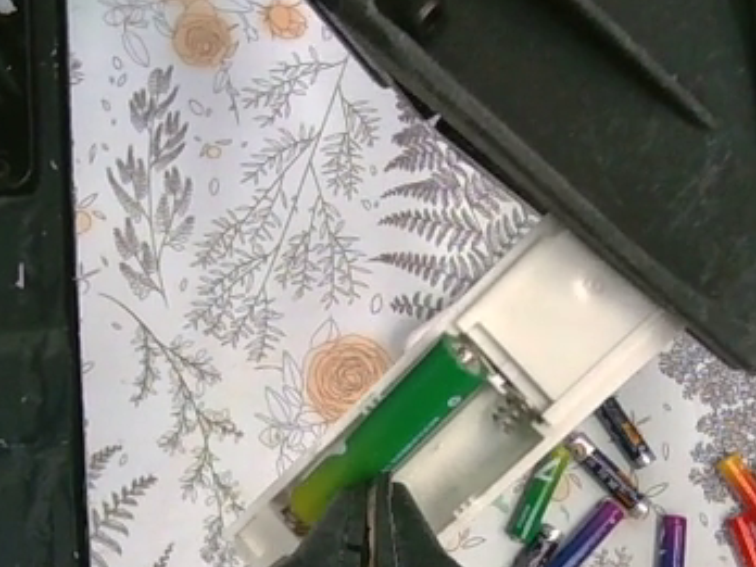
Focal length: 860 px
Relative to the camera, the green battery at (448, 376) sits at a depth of 0.140 metres.
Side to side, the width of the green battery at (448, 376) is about 0.010 metres.
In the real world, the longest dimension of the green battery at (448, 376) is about 0.043 metres.
